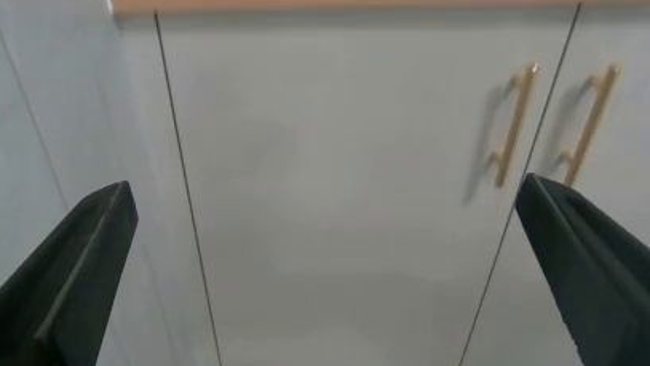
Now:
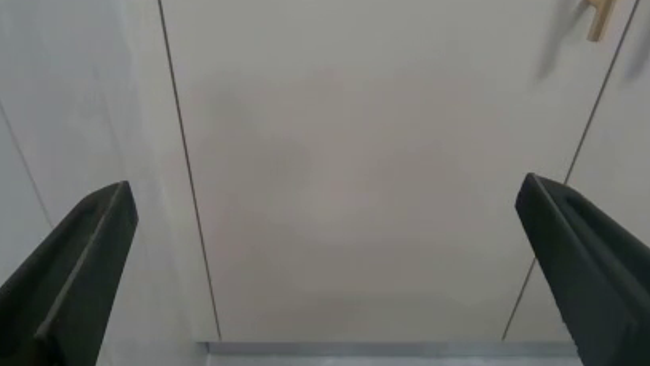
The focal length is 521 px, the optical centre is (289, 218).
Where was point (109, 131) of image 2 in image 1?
[147, 267]
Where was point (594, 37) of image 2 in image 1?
[499, 184]
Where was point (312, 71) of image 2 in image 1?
[292, 206]
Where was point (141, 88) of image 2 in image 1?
[165, 221]
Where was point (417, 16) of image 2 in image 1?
[368, 170]
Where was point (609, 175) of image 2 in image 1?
[524, 264]
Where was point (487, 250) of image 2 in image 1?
[436, 317]
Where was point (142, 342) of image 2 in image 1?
out of view
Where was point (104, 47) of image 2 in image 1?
[143, 210]
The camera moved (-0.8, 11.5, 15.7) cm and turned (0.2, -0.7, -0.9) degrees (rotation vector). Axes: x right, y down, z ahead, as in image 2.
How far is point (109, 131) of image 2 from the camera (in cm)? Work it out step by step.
Match in image 1: (147, 267)
Lens distortion: small
Without the rotation = (147, 267) rotated by (-0.2, 0.7, 0.9) degrees = (153, 266)
Parallax in y = 266 − 131 = 135 px
Pixels from centre = 266 − 218 = 48 px
Depth = (focal length × move down − pixels from centre × move ahead) ÷ parallax = (521 × 11.5 − 48 × 15.7) ÷ 135 = (5991.5 − 753.6) ÷ 135 = 5237.9 ÷ 135 = 38.8 cm
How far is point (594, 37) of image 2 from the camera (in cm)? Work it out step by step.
Match in image 1: (499, 184)
Lens distortion: small
Without the rotation = (499, 184) rotated by (-0.2, 0.7, 0.9) degrees = (507, 189)
Parallax in y = 189 − 37 = 152 px
Pixels from centre = 189 − 218 = -29 px
Depth = (focal length × move down − pixels from centre × move ahead) ÷ parallax = (521 × 11.5 − (-29) × 15.7) ÷ 152 = (5991.5 − (-455.3)) ÷ 152 = 6446.8 ÷ 152 = 42.4 cm
